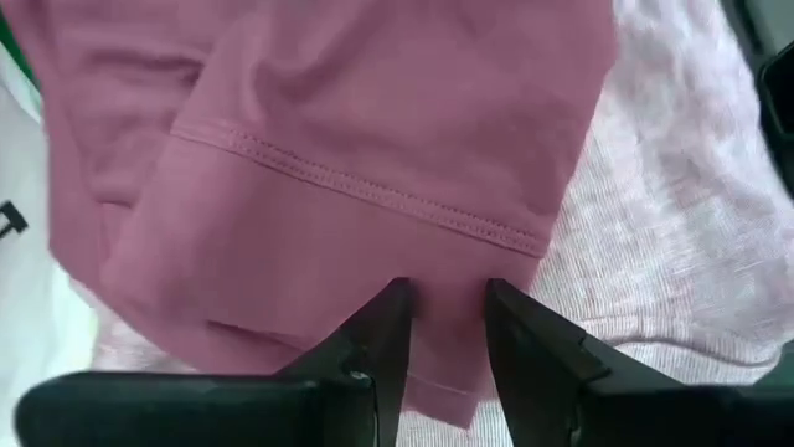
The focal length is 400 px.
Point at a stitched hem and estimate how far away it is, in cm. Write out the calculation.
Position in the image: (205, 130)
Opposite edges: (177, 122), (543, 249)
Span in the image = sqrt((543 - 177)^2 + (249 - 122)^2) = 387 px
Physical span ≈ 10.1 cm
Depth = focal length * physical span / span in the image = 400 * 10.1 / 387 = 10.4 cm
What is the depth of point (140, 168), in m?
0.120
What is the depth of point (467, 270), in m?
0.105
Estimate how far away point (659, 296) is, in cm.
11.5
